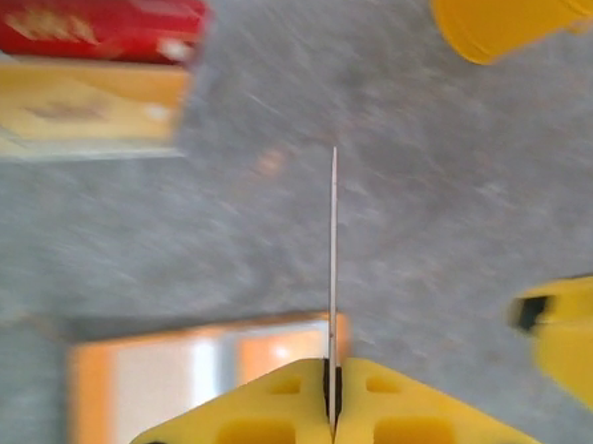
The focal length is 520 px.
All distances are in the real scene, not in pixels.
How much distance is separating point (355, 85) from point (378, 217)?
0.310 ft

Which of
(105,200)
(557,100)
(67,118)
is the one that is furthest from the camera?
(557,100)

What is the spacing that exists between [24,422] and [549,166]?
447 millimetres

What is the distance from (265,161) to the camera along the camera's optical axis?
0.321 metres

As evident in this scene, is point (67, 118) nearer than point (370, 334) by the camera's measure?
Yes

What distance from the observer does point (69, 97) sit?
233 millimetres

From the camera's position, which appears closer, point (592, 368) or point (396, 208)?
point (592, 368)

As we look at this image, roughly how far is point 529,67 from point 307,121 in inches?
10.44

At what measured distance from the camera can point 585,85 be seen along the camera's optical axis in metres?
0.523

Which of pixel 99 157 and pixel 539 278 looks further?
pixel 539 278

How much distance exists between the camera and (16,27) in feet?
0.678

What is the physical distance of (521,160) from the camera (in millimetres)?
451

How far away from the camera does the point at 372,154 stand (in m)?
0.365

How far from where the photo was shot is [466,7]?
394mm

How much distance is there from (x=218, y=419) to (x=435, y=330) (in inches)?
12.84

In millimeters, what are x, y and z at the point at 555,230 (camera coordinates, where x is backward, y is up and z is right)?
(-463, -8, 236)

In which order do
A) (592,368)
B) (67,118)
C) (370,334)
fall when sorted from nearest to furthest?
(592,368)
(67,118)
(370,334)

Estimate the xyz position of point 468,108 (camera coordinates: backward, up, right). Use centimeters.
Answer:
(-42.3, 9.4, 14.3)

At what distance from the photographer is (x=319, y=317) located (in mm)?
326

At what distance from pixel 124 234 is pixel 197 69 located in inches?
4.11

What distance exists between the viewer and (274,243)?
1.042 ft

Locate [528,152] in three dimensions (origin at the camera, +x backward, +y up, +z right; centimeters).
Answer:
(-45.7, 6.3, 21.0)

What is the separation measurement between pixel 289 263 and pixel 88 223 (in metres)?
0.116
